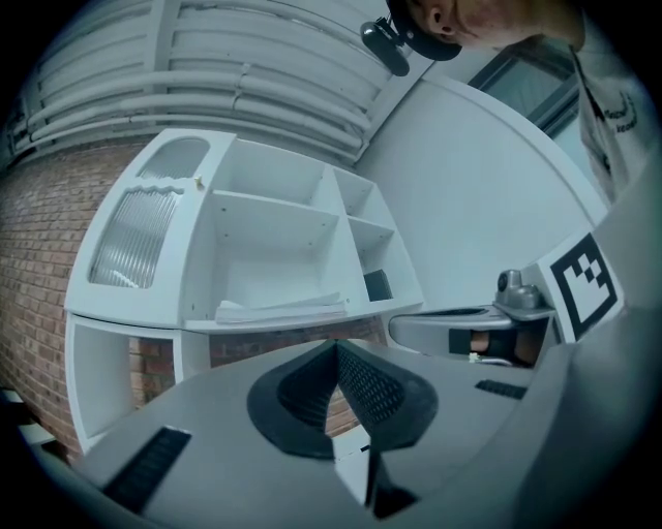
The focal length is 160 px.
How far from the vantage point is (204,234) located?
0.317m

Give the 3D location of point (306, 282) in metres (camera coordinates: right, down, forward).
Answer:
(-0.097, 0.080, 0.600)

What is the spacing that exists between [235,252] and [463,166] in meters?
1.201

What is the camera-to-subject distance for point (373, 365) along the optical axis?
69 millimetres

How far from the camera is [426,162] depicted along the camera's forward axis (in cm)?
82.7

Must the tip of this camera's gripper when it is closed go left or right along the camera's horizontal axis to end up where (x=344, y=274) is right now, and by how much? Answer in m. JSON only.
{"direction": "right", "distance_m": 0.032}

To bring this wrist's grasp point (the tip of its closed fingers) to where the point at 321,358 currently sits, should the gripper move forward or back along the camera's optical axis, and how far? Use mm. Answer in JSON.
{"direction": "back", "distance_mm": 22}

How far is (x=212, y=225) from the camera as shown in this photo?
0.385 m

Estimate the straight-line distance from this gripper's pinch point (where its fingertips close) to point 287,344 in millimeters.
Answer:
503

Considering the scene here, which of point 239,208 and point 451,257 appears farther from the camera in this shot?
point 451,257

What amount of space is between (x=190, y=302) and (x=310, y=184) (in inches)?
26.13

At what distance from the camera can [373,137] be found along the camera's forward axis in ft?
4.033

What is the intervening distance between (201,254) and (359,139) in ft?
4.308

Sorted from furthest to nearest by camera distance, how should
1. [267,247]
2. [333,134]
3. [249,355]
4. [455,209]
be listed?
[333,134] → [455,209] → [267,247] → [249,355]

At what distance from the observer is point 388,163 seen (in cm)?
109.7

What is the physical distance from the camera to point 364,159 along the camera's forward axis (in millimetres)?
1332

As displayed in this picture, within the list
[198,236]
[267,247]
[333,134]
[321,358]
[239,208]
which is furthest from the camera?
[333,134]

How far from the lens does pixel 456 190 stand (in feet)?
2.248

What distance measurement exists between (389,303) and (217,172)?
62.0cm

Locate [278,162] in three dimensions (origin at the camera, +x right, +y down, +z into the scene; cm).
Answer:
(-21.8, -41.2, 56.3)

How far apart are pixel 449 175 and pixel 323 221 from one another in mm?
828

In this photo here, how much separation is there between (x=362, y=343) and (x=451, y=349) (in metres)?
0.063

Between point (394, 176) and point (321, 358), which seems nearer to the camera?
point (321, 358)

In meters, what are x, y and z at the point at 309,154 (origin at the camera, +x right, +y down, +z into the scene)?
(-0.181, -0.896, 1.138)

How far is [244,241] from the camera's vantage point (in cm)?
51.6

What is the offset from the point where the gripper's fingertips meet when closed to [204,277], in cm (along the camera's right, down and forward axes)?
(-33.9, -1.4, 23.0)

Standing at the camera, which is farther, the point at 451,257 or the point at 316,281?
the point at 451,257
